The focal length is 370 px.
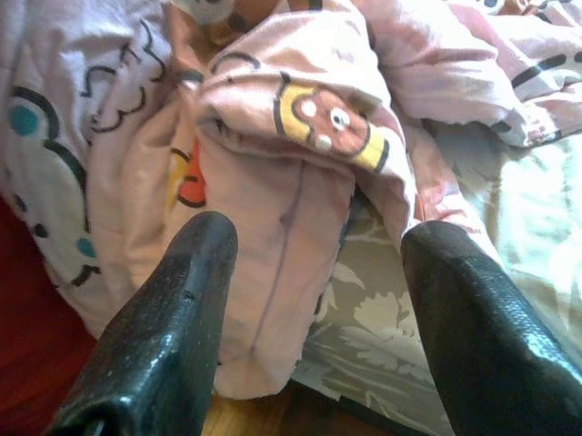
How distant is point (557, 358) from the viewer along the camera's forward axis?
5.4 centimetres

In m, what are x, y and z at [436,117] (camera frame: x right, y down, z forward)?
(0.125, -0.083, 0.309)

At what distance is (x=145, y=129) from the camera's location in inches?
12.37

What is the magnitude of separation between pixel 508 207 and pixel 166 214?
29.1 cm

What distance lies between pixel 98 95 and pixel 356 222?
10.02 inches

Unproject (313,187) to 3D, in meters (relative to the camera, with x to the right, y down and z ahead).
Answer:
(0.019, -0.022, 0.287)

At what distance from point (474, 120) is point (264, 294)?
8.87 inches

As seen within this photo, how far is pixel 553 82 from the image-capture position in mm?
375

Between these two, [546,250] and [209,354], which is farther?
[546,250]

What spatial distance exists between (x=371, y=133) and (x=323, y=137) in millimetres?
33

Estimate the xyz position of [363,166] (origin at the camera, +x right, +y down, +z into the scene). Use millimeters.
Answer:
(46, -30, 225)

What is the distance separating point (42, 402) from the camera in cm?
53.2

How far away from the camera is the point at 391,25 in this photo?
0.29 metres

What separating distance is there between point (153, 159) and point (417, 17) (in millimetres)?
241

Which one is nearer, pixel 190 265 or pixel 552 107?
pixel 190 265

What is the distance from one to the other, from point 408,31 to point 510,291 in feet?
0.92

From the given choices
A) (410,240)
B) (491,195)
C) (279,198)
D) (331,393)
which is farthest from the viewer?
(331,393)

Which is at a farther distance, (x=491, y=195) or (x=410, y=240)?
(x=491, y=195)

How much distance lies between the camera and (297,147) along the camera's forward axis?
0.27m

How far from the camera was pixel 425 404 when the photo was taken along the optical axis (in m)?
0.35

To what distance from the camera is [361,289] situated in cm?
30.3

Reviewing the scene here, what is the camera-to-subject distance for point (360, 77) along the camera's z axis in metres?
0.24

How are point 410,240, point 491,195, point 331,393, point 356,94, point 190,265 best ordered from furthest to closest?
point 331,393 → point 491,195 → point 356,94 → point 410,240 → point 190,265
